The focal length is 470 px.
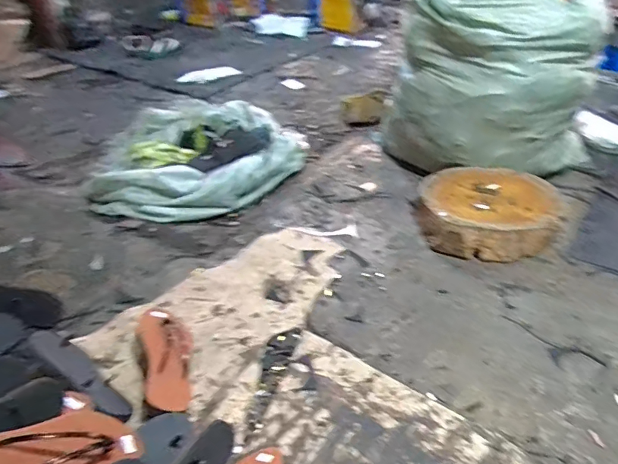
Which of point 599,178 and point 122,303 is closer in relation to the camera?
point 122,303

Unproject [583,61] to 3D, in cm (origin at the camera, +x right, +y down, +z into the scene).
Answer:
(72.4, -44.8, 121.9)

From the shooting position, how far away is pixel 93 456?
615mm

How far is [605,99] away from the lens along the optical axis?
177.9 cm

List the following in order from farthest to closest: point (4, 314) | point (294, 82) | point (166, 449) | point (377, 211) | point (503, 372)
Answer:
point (294, 82) > point (377, 211) > point (4, 314) > point (503, 372) > point (166, 449)

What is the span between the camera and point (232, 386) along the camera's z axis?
82.7cm

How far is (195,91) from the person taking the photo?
7.546 feet

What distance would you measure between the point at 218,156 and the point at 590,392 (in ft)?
3.731

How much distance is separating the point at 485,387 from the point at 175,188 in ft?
3.128

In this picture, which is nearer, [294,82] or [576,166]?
[576,166]

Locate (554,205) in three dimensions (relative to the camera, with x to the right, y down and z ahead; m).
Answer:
(0.623, -0.069, 1.147)

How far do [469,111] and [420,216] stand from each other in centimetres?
33.7

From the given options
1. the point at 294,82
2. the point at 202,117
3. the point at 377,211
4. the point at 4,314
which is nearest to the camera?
the point at 4,314

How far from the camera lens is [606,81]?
1.908 meters

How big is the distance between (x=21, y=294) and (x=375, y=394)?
70.1 centimetres

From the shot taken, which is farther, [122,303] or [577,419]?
[122,303]

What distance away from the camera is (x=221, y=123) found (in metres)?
1.549

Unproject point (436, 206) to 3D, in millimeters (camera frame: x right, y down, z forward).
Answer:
(331, -64, 1204)

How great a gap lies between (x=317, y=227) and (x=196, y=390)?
55.8 cm

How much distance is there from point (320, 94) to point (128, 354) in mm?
1703

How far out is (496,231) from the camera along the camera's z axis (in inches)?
42.00

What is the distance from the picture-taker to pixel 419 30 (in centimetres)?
127.0

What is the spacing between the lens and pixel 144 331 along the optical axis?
36.58 inches
